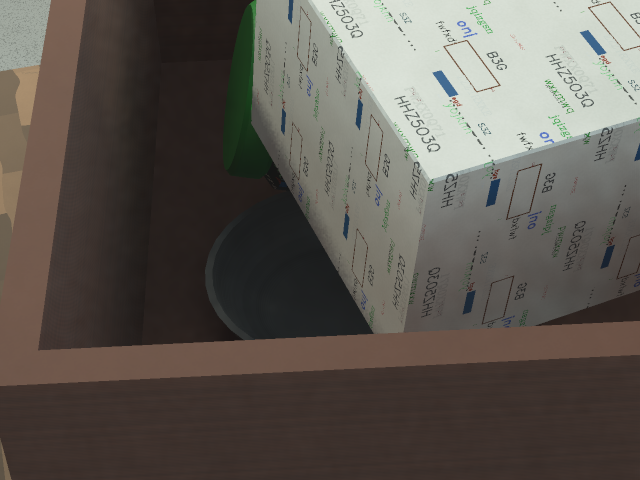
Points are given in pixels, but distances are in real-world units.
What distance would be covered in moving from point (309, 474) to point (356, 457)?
1.4cm

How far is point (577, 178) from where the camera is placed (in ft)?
1.52

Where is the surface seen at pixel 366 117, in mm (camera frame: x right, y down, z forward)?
(14, -37, 464)

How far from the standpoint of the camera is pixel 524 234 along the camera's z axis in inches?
18.70

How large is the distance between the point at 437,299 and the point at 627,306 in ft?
0.61

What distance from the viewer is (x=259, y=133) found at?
56.6 centimetres

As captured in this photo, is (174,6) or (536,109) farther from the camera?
(174,6)

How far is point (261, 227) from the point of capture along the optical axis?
0.66 m

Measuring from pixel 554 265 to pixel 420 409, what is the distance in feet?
0.35

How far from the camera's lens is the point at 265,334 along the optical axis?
63.0 centimetres

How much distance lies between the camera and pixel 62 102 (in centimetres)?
48.4

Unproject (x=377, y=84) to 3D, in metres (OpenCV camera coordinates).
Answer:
(0.017, -0.046, 0.459)

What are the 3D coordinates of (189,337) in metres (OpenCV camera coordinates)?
(-0.054, 0.040, 0.639)

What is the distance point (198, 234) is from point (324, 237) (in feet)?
0.54

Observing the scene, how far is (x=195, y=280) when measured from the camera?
66.4cm

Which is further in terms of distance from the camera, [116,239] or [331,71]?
[116,239]

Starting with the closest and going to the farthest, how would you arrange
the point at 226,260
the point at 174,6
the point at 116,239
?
1. the point at 116,239
2. the point at 226,260
3. the point at 174,6

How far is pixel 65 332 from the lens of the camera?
45.0cm

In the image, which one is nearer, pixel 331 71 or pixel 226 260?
pixel 331 71

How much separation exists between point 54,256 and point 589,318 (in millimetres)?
275

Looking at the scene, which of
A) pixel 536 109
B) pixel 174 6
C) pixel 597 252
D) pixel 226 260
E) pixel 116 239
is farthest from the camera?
pixel 174 6

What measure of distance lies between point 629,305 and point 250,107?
0.599 ft

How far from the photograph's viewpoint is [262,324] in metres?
0.64
